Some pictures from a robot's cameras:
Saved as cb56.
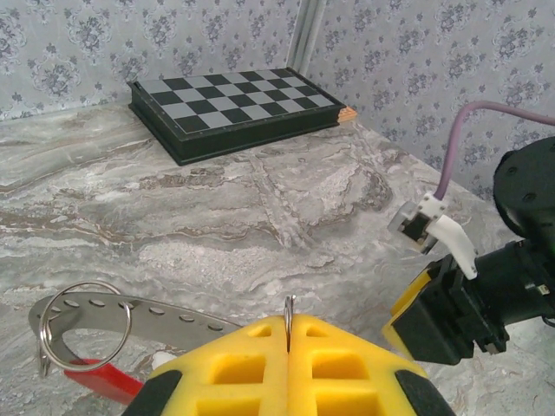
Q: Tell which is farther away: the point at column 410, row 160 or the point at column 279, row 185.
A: The point at column 410, row 160
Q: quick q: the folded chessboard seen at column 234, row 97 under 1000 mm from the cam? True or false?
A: True
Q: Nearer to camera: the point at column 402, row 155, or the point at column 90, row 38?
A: The point at column 90, row 38
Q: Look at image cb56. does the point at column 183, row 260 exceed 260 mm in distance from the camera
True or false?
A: True
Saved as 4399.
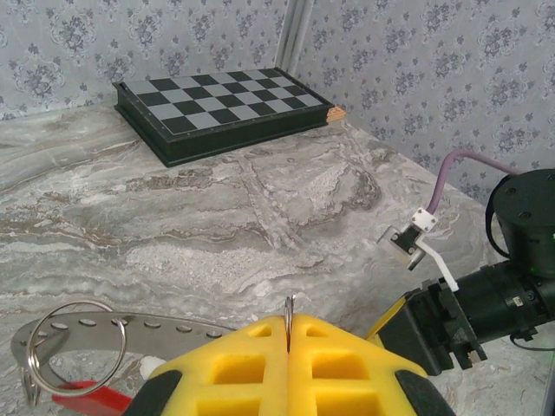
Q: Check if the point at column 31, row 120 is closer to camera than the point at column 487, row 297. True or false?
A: False
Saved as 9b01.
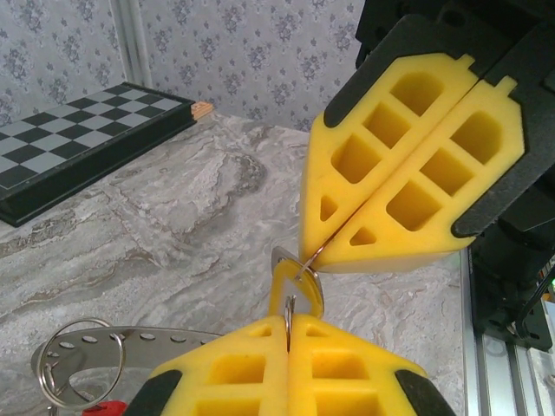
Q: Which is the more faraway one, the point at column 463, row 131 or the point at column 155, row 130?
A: The point at column 155, row 130
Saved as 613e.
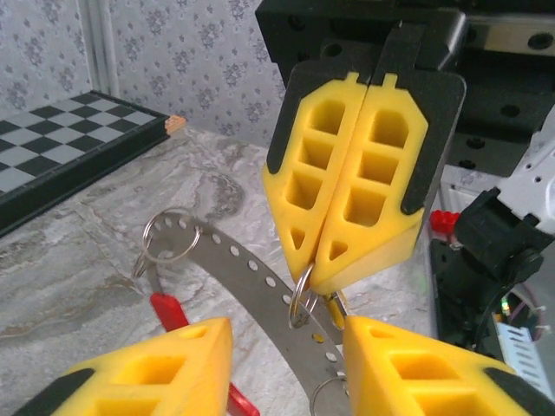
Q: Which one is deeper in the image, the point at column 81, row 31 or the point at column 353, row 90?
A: The point at column 81, row 31
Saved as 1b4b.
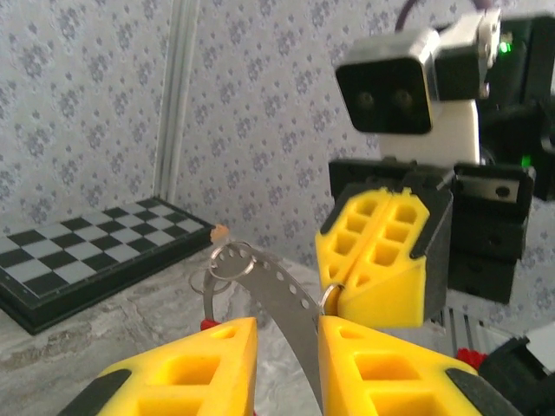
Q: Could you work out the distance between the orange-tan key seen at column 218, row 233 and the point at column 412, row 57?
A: ~649 mm
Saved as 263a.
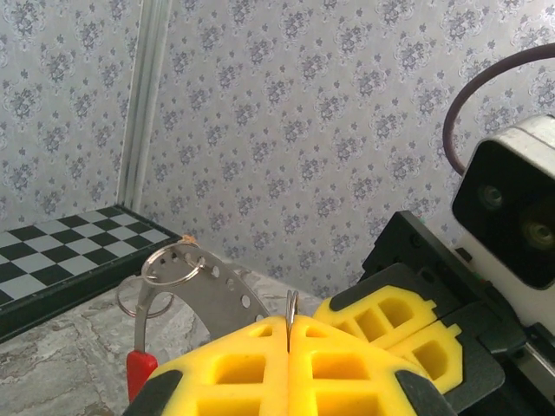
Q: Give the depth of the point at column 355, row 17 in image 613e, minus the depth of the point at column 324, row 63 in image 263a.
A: -553 mm
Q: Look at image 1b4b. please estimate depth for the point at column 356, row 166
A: ~193 mm
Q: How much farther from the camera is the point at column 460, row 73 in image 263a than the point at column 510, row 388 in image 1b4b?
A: 233 mm
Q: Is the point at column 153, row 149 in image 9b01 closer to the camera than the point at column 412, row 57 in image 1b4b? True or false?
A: False
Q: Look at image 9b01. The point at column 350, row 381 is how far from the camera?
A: ~60 mm
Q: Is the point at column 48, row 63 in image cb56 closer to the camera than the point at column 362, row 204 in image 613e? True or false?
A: False
